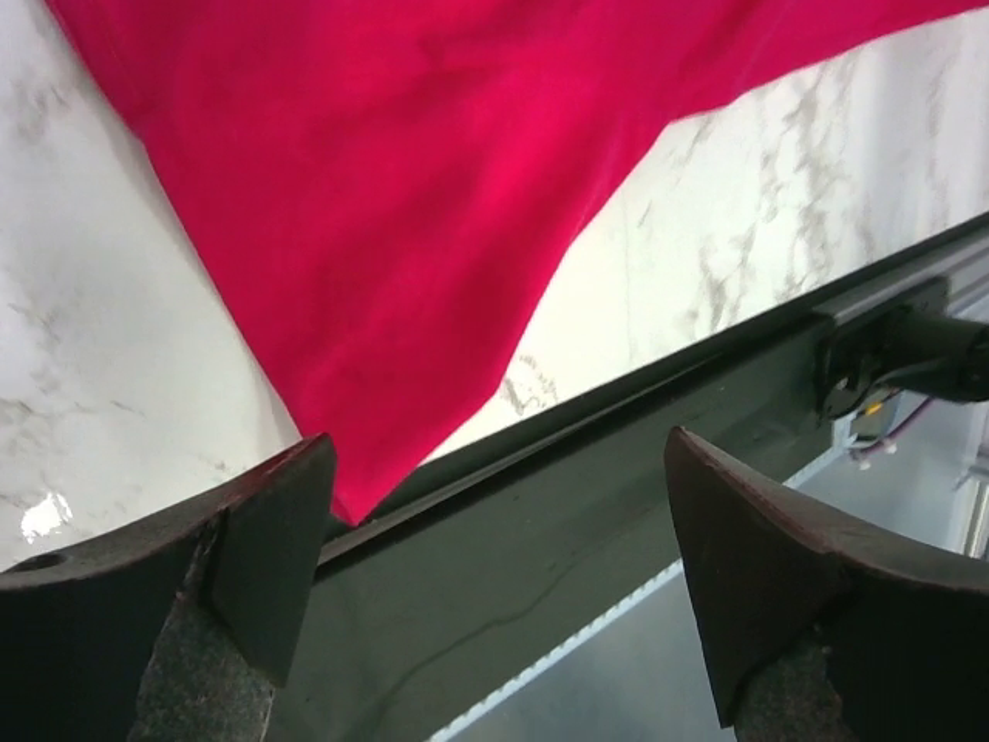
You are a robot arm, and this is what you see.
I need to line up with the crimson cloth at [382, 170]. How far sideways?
3.9 centimeters to the left
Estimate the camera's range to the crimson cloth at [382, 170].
about 20.5 centimeters
